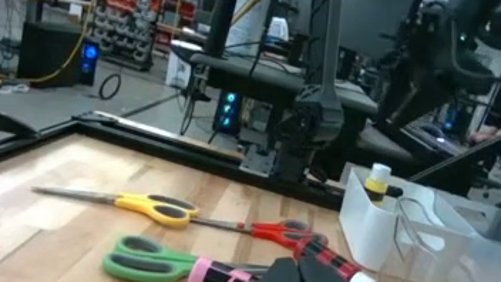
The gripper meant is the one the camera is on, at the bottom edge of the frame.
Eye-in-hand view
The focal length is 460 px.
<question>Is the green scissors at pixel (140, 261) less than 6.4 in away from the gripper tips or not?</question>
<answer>nope</answer>
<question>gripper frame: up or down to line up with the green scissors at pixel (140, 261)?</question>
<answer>down</answer>
